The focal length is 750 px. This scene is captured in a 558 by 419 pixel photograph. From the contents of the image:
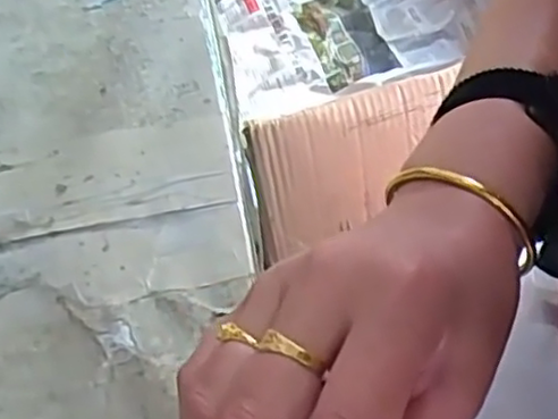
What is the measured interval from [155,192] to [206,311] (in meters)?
0.072

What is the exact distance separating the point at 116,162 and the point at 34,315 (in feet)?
0.289

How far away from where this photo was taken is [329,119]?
2.157 feet

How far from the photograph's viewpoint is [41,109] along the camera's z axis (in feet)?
1.416

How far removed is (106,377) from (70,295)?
0.149 ft

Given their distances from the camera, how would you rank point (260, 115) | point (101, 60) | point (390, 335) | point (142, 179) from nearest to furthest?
point (390, 335) < point (142, 179) < point (101, 60) < point (260, 115)

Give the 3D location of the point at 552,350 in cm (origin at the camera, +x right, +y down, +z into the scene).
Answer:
(14.0, 7.2, 37.6)

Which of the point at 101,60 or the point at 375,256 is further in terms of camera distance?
the point at 101,60

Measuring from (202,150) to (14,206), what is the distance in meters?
0.099

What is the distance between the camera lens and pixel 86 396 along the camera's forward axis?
0.351m

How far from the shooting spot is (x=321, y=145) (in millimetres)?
678

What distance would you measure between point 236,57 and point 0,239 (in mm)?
576

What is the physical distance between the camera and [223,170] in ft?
1.320

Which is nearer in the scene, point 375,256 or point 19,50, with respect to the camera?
point 375,256

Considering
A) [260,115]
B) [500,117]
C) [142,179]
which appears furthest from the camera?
[260,115]

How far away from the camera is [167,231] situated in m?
0.389

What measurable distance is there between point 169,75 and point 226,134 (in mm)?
54

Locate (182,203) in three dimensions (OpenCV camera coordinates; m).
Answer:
(-0.049, -0.003, 0.394)

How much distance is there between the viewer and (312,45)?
3.011ft

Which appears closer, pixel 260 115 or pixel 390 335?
pixel 390 335

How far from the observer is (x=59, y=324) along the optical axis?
1.210 ft

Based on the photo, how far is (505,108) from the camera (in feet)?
1.009

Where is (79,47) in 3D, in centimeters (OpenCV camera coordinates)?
(-11.6, -9.6, 45.4)
